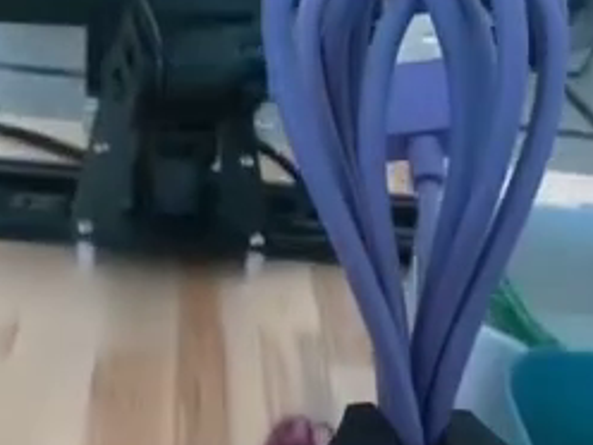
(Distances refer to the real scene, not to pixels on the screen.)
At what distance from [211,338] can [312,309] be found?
72 mm

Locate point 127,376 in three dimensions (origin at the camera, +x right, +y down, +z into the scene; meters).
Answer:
(-0.090, 0.083, 0.416)

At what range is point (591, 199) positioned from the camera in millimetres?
684

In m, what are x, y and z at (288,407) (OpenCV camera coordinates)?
(-0.004, 0.099, 0.412)

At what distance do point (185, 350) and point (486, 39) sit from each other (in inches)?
14.60

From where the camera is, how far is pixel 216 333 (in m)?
0.456

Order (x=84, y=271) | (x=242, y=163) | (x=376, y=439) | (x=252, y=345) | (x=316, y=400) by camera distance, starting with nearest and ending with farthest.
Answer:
(x=376, y=439) → (x=316, y=400) → (x=252, y=345) → (x=84, y=271) → (x=242, y=163)

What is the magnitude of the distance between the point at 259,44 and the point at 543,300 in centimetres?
24.6

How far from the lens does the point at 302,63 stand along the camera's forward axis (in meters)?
0.093

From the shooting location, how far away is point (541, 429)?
14.79 inches

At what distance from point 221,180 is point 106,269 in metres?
0.098

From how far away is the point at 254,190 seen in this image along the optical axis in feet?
1.792

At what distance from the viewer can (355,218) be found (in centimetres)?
9.5

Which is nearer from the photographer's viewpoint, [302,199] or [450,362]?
[450,362]

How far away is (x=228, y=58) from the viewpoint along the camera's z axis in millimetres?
460

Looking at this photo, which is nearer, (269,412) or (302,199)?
(269,412)

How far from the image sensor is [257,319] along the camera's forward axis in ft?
1.553

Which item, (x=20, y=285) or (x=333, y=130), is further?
(x=20, y=285)

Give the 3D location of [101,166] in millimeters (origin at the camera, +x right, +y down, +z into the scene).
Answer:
(-127, -36, 526)

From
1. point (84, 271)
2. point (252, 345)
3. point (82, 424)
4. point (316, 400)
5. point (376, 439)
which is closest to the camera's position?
point (376, 439)

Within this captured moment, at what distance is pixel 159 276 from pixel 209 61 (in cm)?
13.7

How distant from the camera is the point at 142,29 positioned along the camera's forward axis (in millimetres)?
445
